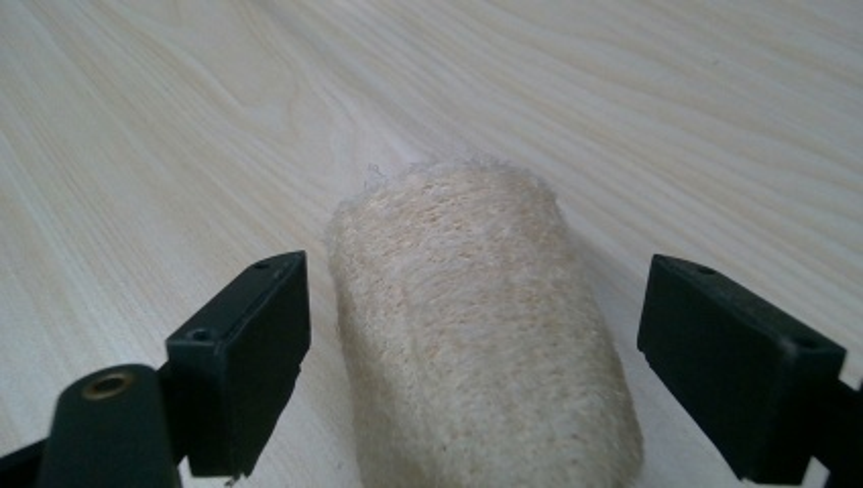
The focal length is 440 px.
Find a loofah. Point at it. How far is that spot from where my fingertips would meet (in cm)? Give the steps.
Where the fingertips would meet: at (465, 269), depth ≈ 11.2 cm
Loofah: at (489, 393), depth ≈ 7.9 cm
Ahead = object depth − fingertip depth = 7.9 − 11.2 = -3.3 cm
Right of the fingertips ≈ 0.2 cm
Down from the fingertips ≈ 2.0 cm
Straight-line distance = √(ahead² + right² + down²) = √((-3.3)² + 0.2² + 2.0²) = 3.9 cm
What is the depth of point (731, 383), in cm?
7.1
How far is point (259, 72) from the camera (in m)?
0.203
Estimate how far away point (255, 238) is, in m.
0.163
